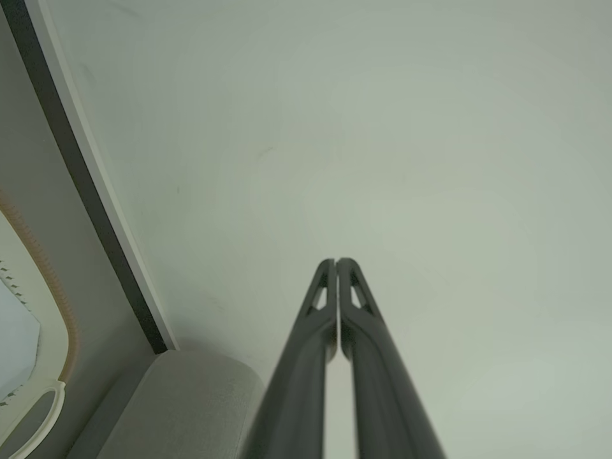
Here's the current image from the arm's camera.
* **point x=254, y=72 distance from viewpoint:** 48.8 cm
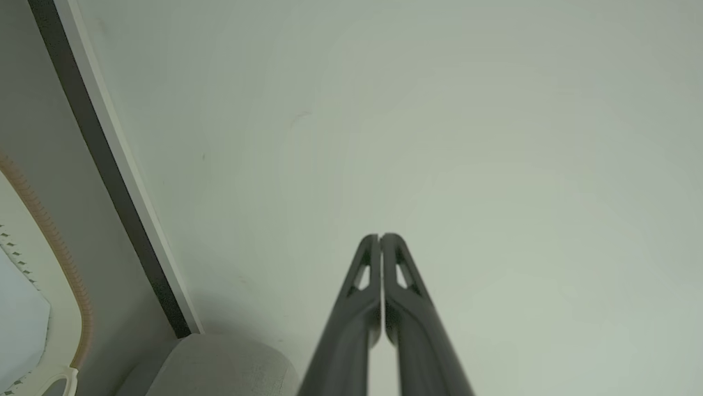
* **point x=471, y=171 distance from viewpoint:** 56.6 cm
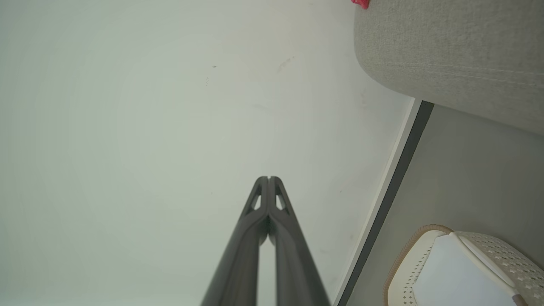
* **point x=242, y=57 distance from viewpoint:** 47.7 cm
